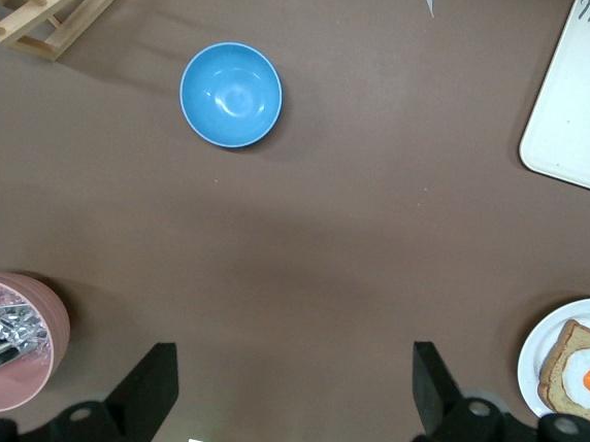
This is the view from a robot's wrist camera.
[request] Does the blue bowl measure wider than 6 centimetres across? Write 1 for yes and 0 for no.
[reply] 1
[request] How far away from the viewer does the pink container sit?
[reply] about 58.6 centimetres
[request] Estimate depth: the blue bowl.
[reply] about 55.4 centimetres
